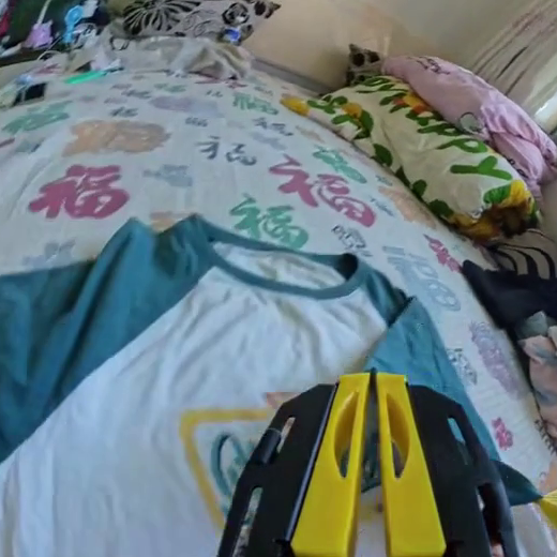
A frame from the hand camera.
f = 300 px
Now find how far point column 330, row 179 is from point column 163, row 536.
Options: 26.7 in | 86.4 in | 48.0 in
26.7 in
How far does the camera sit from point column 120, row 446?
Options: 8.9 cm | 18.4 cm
18.4 cm
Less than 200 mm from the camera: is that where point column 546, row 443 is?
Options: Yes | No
No
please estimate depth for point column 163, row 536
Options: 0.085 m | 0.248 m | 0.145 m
0.145 m
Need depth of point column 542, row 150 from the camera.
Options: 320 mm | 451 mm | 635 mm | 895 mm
895 mm
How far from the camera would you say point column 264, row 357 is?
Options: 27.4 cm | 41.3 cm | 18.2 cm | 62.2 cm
27.4 cm
